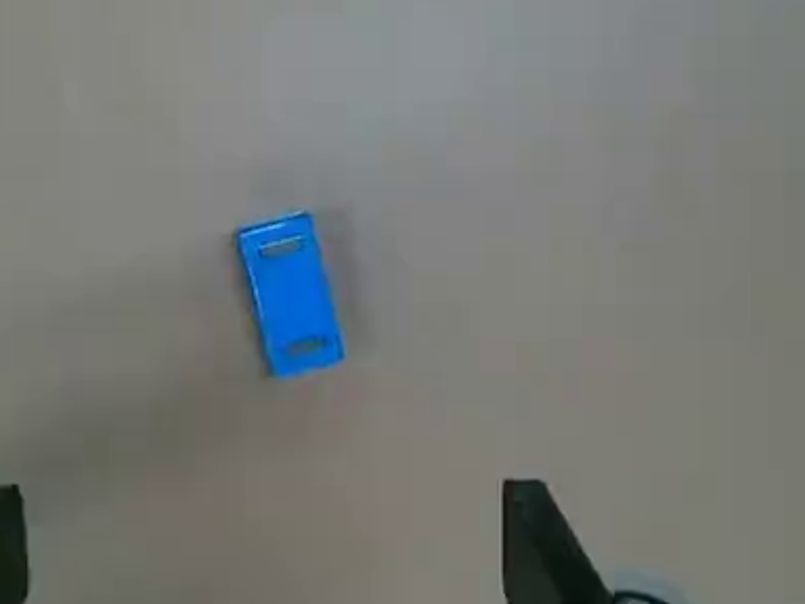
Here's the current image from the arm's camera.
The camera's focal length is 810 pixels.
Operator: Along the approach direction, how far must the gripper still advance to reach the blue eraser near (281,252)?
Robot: 40.6 cm
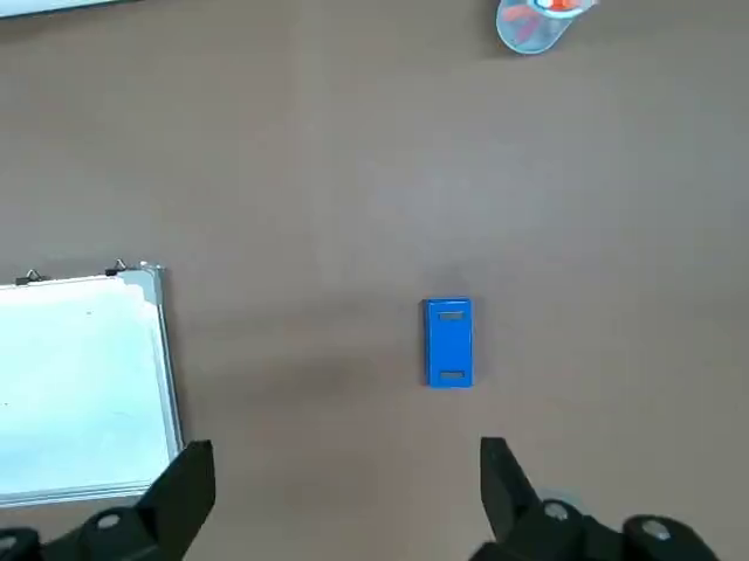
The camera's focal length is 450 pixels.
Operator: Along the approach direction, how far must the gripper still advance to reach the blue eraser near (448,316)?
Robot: 38.2 cm
